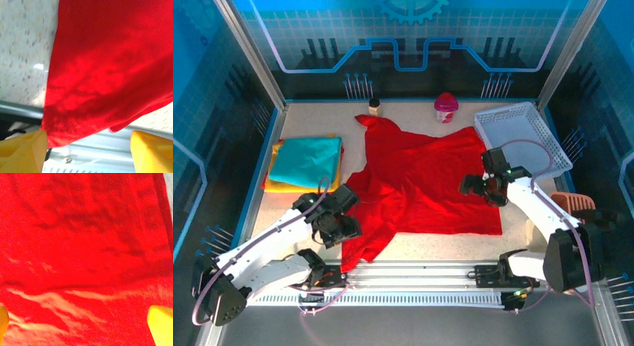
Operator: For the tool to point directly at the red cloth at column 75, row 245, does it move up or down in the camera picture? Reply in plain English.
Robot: For the fingers to point right at the red cloth at column 75, row 245, the wrist-cam view says move up.
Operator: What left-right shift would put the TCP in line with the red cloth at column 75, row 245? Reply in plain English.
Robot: The lateral move that lines the hand up with the red cloth at column 75, row 245 is 0.002m left.
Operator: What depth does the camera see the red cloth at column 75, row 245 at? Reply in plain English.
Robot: In this image, the depth of the red cloth at column 75, row 245 is roughly 0.153m.
